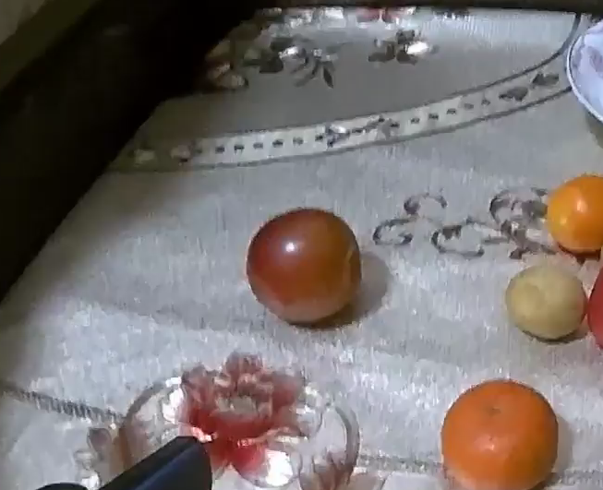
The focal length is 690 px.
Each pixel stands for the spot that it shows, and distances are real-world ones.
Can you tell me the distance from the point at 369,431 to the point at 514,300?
0.068m

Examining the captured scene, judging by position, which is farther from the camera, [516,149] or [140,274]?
[516,149]

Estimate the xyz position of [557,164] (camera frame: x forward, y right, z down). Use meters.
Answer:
(0.308, 0.119, -0.039)

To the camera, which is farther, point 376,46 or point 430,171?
point 376,46

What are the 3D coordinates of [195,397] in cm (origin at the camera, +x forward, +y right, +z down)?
(23.6, -3.8, 5.2)

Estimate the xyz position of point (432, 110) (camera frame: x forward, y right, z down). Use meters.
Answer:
(0.358, 0.068, -0.072)

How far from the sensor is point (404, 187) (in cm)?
31.1

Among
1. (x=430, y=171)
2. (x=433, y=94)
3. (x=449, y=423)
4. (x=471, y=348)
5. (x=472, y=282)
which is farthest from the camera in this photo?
(x=433, y=94)

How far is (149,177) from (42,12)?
10.7 cm

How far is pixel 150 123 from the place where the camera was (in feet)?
1.281

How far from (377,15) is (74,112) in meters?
0.214

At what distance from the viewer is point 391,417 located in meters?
0.218

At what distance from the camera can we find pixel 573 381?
21.6 centimetres

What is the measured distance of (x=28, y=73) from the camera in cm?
31.9

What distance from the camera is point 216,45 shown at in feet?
1.517

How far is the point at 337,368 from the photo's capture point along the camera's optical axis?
23.8cm

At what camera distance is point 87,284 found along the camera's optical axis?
0.954 ft

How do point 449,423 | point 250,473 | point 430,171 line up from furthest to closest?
point 430,171 > point 250,473 > point 449,423

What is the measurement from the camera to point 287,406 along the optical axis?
0.228m

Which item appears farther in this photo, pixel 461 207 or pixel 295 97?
pixel 295 97

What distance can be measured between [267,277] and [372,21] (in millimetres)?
265

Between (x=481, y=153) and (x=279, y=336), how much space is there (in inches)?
5.57

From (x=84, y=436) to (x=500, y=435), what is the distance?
0.465 ft
